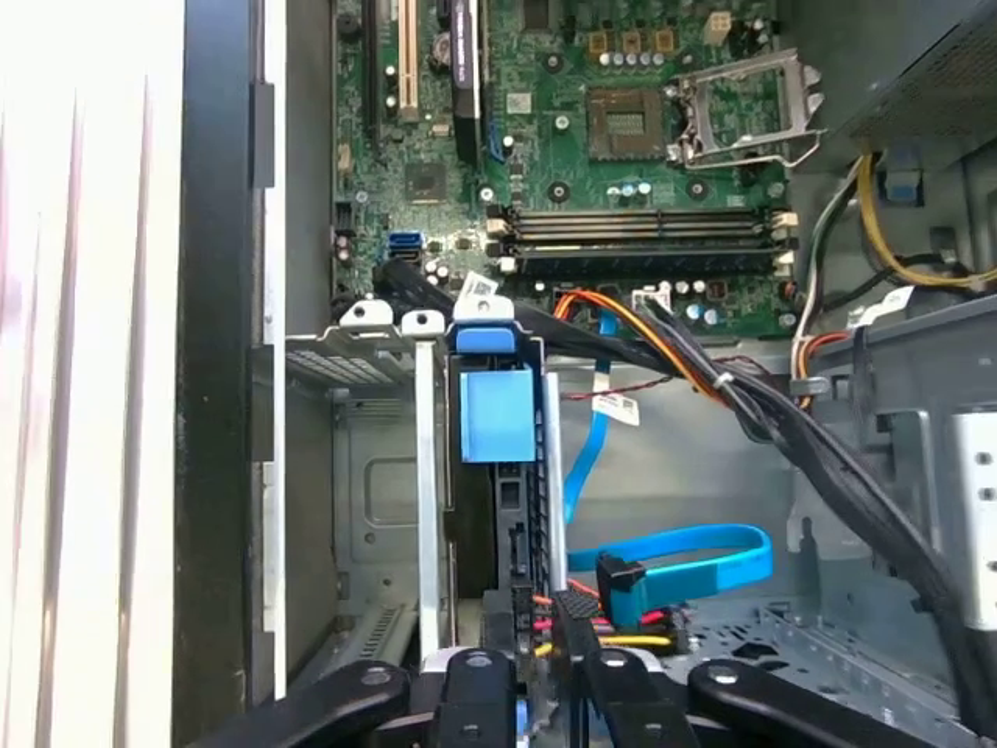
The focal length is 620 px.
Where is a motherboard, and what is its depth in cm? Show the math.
Pixel: (514, 148)
Edge pixels: (334, 169), (784, 169)
Apparent span = 784 - 334 = 450 px
Physical span ≈ 24.4 cm
Distance from the camera = focal length · physical span / apparent span = 620 · 24.4 / 450 = 33.6 cm
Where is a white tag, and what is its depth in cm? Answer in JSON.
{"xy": [620, 409], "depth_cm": 27.7}
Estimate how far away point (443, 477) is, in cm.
18.3
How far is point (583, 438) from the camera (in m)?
0.33
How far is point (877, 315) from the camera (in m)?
0.26
